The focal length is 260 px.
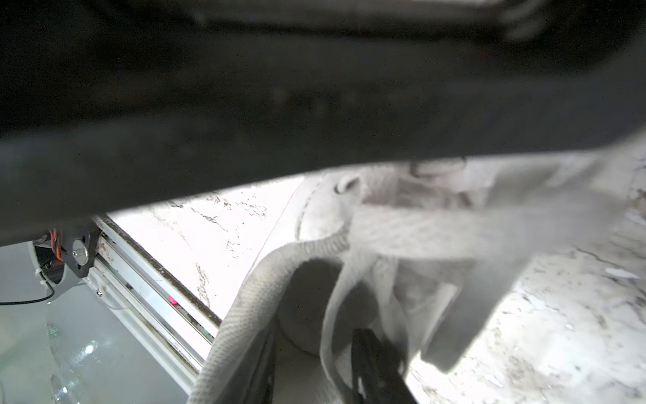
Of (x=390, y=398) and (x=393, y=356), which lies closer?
(x=390, y=398)

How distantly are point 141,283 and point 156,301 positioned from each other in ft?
0.089

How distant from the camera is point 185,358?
0.260m

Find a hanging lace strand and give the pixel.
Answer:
(328, 328)

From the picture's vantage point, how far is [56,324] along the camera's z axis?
35.3cm

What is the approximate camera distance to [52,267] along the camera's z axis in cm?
32.3

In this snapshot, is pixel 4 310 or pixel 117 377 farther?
pixel 4 310

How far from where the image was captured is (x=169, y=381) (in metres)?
0.275

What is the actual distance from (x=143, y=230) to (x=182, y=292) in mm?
76

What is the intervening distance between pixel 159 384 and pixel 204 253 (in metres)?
0.170

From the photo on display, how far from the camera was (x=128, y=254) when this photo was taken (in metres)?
0.277

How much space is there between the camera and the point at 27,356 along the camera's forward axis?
40.4 cm

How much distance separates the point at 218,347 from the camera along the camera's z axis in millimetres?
107

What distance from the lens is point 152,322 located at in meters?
0.275

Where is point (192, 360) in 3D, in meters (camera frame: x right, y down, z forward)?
(-0.134, 0.151, 0.257)

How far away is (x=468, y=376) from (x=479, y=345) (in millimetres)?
22

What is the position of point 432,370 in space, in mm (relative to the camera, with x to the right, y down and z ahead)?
(72, 105, 178)

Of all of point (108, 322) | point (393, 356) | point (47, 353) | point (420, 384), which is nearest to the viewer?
point (393, 356)
